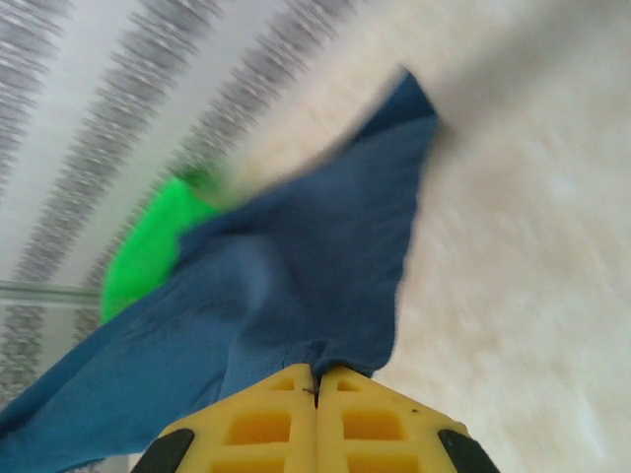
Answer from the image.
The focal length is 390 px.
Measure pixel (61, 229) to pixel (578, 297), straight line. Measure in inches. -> 32.1 in
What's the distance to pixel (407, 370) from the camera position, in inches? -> 14.6 in
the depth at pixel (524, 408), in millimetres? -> 295 mm
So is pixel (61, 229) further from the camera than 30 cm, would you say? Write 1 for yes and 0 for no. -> 1
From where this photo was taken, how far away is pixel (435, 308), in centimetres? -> 36.3 cm
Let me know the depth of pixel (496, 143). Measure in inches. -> 13.7 in
